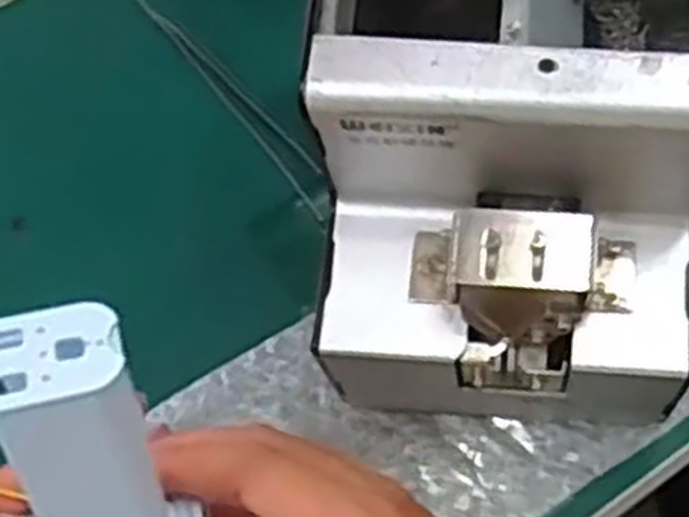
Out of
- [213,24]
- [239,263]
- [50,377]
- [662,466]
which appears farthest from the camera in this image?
[213,24]

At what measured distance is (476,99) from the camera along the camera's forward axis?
29.8cm

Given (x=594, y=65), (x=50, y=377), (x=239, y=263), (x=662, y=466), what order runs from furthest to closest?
(x=239, y=263) → (x=662, y=466) → (x=594, y=65) → (x=50, y=377)

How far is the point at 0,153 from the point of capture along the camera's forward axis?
482mm

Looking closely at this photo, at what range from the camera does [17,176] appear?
1.566ft

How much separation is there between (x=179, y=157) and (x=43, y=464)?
22.5cm

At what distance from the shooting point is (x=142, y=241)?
0.459 meters

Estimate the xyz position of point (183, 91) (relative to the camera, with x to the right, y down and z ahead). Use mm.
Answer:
(-69, -74, 476)

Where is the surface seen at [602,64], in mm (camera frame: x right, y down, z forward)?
(74, -56, 293)

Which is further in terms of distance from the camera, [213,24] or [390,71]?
[213,24]

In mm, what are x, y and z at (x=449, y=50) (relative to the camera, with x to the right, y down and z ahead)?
(31, -60, 302)

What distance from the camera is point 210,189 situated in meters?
0.461

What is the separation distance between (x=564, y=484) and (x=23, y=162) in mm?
270

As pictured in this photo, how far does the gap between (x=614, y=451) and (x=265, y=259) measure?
16.2 centimetres

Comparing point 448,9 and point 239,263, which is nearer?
point 448,9

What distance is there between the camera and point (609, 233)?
1.125 ft

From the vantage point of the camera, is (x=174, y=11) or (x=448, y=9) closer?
(x=448, y=9)

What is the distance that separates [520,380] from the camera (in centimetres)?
34.6

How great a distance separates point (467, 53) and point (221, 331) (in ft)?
0.591

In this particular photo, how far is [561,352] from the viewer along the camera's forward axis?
1.114ft

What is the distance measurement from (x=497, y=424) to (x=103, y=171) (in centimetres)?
20.4

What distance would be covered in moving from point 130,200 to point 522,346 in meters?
0.202

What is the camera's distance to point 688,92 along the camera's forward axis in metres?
0.287
